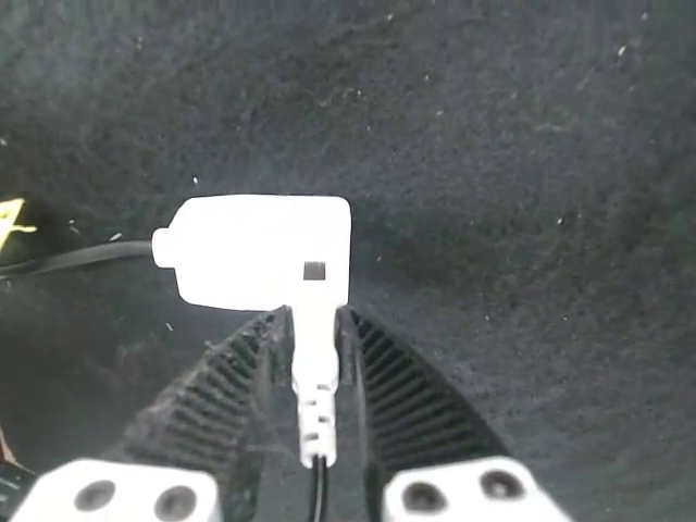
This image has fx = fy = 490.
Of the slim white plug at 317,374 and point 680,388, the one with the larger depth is point 680,388.
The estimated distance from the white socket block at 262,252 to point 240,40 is 2.1 inches.
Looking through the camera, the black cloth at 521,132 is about 4.8 inches away.
